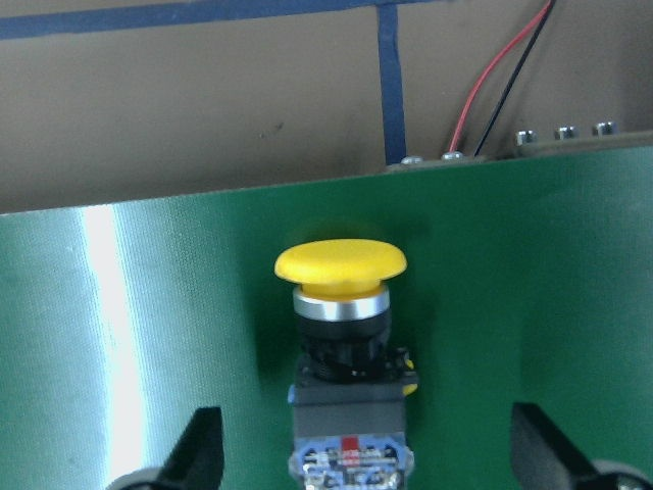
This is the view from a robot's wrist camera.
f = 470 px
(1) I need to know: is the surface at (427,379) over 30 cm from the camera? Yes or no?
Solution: No.
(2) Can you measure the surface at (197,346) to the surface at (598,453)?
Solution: It's about 14.9 cm.
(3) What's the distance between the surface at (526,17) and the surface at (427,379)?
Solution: Best guess: 17.8 cm.
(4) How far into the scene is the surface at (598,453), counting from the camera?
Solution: Approximately 17.1 cm.
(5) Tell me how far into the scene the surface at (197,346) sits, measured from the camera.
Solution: 16.8 cm.
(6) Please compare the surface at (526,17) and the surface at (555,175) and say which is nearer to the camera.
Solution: The surface at (555,175) is nearer.
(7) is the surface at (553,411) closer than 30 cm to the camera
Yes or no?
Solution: Yes.
